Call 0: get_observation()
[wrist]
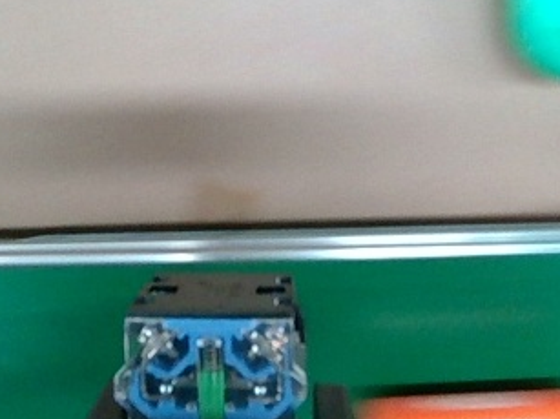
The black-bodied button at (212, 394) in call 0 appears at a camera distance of 13.5 cm.
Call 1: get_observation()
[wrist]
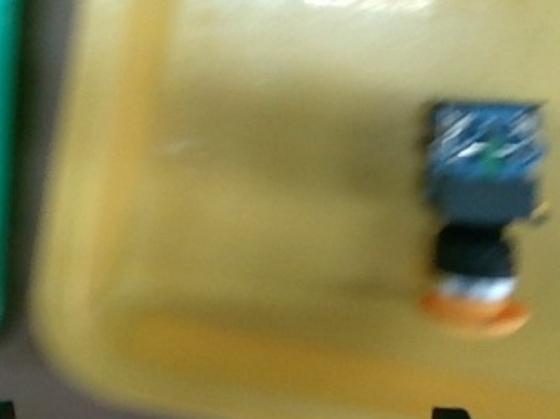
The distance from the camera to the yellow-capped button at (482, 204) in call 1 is 23.3 cm.
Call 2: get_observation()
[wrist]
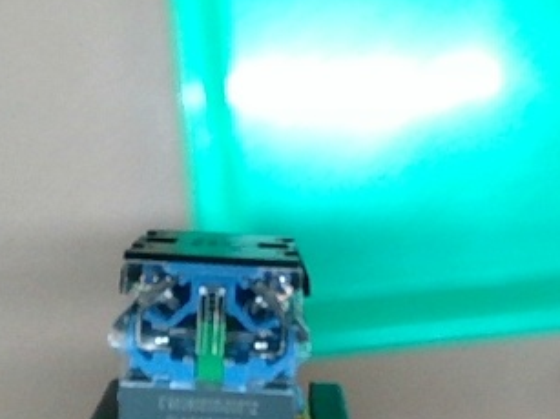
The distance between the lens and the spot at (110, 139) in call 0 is 30.6 cm.
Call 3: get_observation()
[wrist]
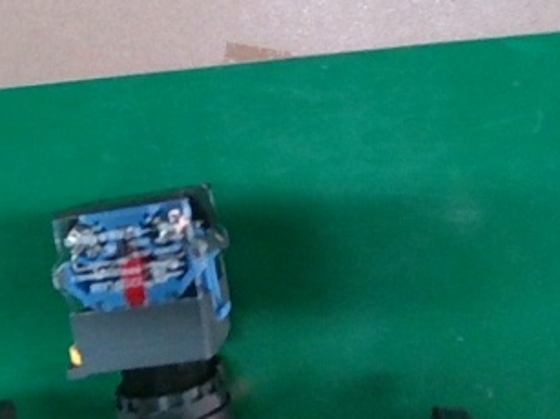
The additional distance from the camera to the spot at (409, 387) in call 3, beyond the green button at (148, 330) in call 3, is 2.9 cm.
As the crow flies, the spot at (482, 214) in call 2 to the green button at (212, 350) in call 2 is 21.5 cm.
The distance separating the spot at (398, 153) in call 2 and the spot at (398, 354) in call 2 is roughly 9.0 cm.
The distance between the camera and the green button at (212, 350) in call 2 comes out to 12.8 cm.
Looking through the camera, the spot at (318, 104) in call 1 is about 25.2 cm away.
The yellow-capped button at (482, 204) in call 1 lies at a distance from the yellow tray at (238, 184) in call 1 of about 8.6 cm.
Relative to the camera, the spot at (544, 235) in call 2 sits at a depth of 31.6 cm.
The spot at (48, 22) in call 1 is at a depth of 24.4 cm.
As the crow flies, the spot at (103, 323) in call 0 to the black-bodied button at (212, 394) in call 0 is 12.7 cm.
